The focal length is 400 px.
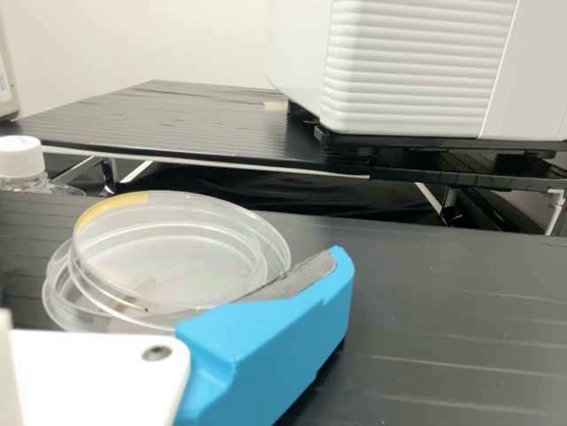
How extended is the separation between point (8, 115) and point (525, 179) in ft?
1.690

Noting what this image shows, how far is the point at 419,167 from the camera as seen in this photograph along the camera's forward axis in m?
0.388

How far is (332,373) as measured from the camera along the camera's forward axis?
142mm

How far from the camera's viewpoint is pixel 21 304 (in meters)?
0.161

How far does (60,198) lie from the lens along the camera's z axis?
26.3 centimetres

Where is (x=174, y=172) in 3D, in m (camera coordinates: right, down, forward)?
(-0.200, -0.074, 0.741)

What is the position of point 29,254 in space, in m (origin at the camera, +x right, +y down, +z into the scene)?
(-0.125, 0.021, 0.197)

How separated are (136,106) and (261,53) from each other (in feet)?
1.313

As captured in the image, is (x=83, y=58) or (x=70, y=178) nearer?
(x=70, y=178)

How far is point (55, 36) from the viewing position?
0.889 meters

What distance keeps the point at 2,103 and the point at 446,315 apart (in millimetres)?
438

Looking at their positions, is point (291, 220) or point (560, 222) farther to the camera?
point (560, 222)

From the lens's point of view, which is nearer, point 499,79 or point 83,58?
point 499,79

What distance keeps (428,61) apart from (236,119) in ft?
1.033

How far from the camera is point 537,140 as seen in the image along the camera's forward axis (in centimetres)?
34.1

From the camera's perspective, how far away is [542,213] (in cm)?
41.5

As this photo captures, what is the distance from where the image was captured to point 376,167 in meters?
0.385

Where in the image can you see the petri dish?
(58, 297)
